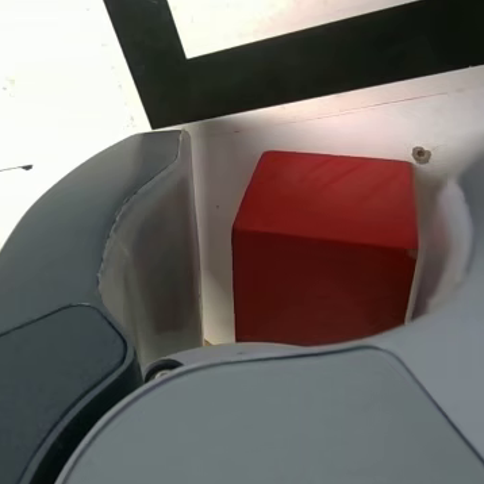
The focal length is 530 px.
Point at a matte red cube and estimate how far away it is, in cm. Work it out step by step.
Pixel: (325, 227)
Edges: (233, 243), (415, 257)
Apparent size = √((415 - 233)² + (257 - 243)²) = 183 px
Actual size ≈ 4.0 cm
Depth = focal length · actual size / apparent size = 530 · 4.0 / 183 = 11.6 cm
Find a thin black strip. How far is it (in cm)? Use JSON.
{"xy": [465, 27], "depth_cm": 12.0}
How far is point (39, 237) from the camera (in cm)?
9.2
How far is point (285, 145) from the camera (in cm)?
15.0
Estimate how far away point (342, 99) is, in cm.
13.8
